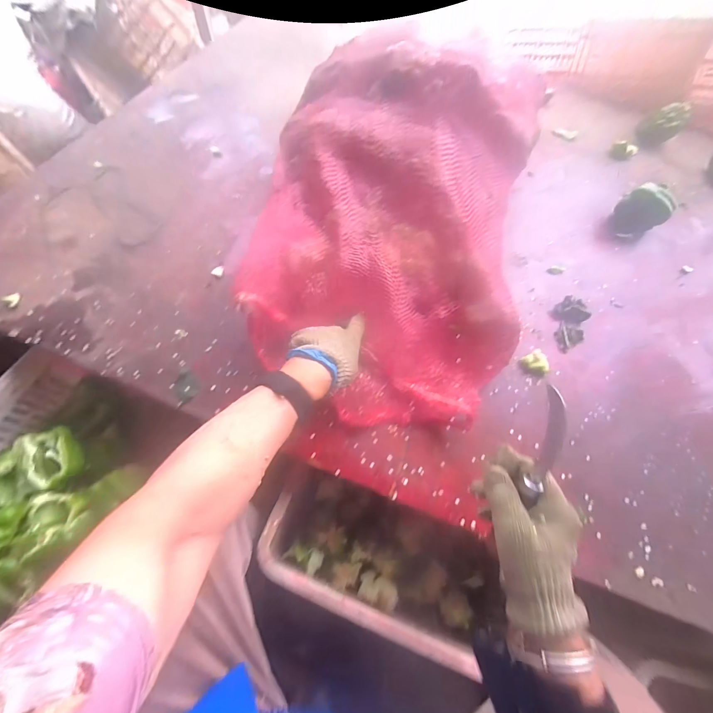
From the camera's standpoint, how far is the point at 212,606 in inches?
12.10

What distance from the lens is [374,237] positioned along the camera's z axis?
491mm

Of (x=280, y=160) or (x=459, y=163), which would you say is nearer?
(x=459, y=163)

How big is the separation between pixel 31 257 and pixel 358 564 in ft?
2.38

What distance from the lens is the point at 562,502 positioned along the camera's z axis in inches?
11.09

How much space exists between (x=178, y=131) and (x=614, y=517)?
1.03m

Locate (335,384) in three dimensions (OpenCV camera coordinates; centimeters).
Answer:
(-2.4, 3.0, 35.7)

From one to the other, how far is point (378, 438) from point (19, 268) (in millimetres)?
644

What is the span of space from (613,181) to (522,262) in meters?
0.38

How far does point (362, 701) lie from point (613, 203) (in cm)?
107.4

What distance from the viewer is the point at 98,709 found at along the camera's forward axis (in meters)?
0.13

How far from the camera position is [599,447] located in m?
0.44

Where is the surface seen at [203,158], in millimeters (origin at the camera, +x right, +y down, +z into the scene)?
(-320, -415, 680)

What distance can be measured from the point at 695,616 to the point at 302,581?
0.44 meters

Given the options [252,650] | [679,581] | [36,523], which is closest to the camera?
[252,650]

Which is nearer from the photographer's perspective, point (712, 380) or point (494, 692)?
point (494, 692)

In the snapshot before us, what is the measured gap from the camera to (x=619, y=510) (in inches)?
15.84

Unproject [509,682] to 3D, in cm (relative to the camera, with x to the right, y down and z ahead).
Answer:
(12.8, 27.3, 27.2)

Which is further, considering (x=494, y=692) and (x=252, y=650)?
(x=252, y=650)

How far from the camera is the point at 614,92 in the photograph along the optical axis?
85.9 centimetres

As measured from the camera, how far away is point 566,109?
847mm

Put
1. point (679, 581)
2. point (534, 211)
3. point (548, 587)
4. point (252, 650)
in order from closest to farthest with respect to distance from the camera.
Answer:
point (548, 587)
point (252, 650)
point (679, 581)
point (534, 211)

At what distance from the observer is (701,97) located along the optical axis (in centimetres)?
89.8
